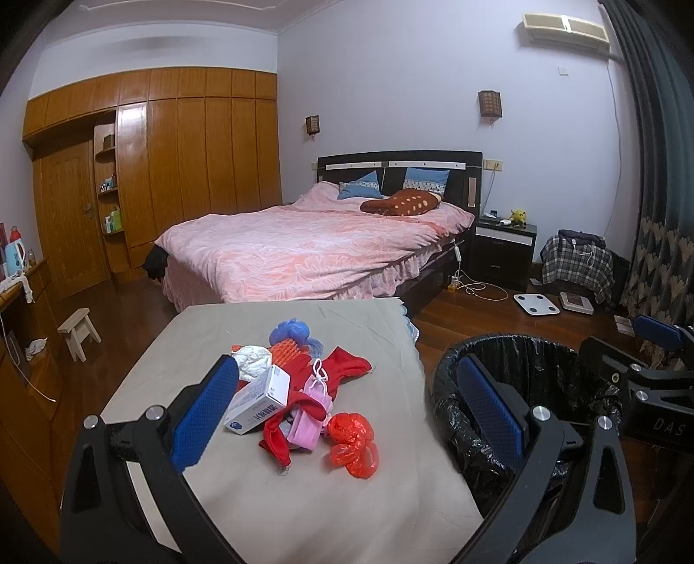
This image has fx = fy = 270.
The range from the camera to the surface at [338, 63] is 235.9 centimetres.
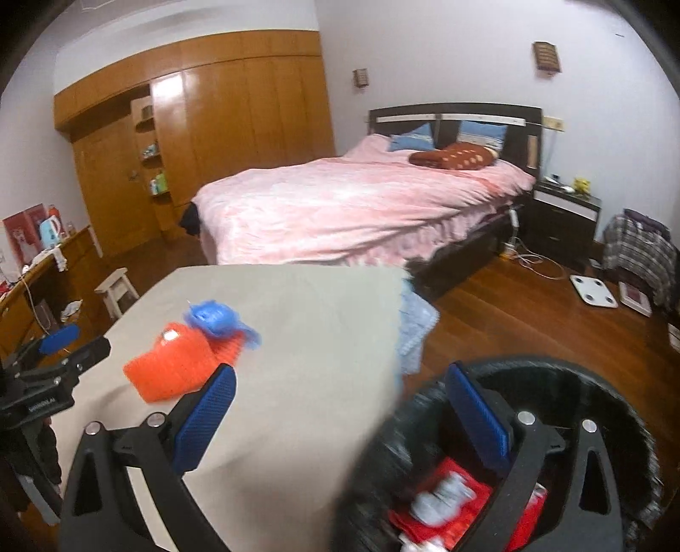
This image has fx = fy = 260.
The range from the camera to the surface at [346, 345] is 32.2 centimetres.
